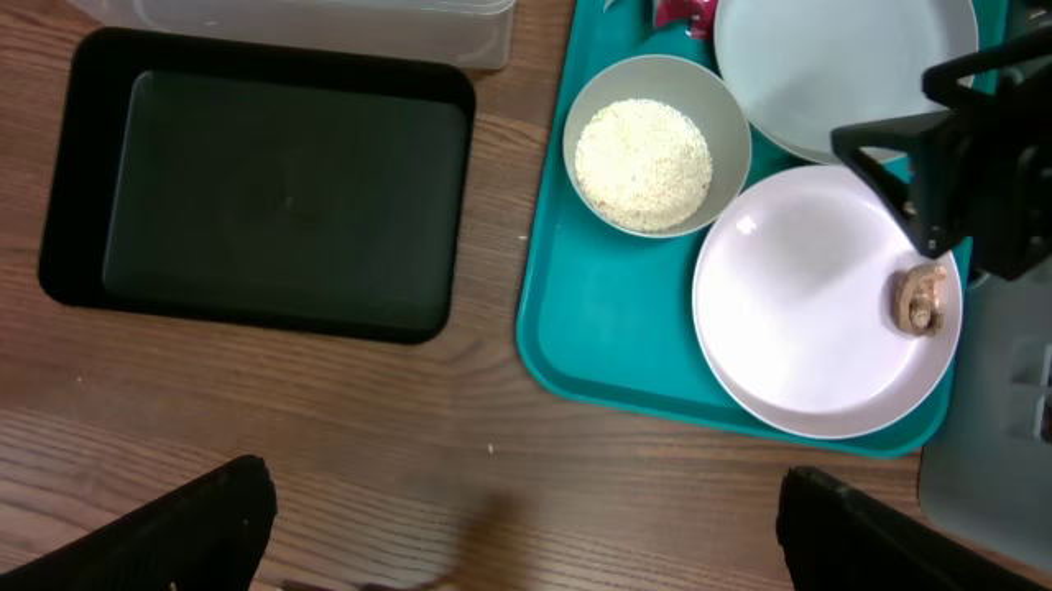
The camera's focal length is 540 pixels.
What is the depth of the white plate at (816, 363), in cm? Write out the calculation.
True size ≈ 18.4 cm
Edge pixels: (716, 224), (926, 394)
Size in the image = √((926 − 716)² + (394 − 224)²) = 270 px
Distance from the camera = focal length × true size ÷ size in the image = 540 × 18.4 ÷ 270 = 36.8 cm
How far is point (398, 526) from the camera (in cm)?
37.4
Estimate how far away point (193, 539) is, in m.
0.07
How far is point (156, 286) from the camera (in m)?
0.38
